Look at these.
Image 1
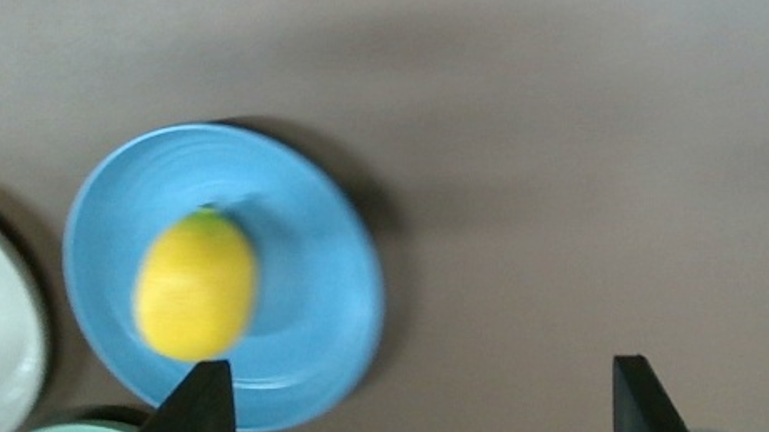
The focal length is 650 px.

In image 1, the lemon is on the left.
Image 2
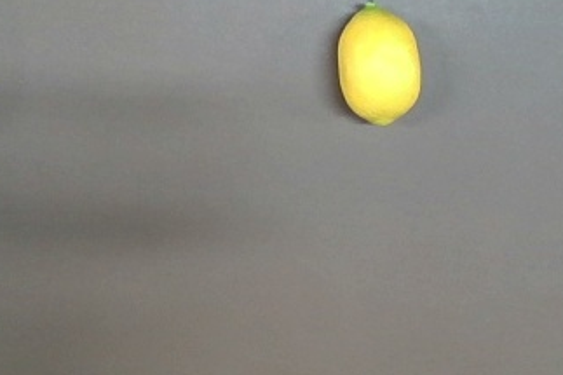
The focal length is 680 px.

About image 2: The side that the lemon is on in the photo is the right.
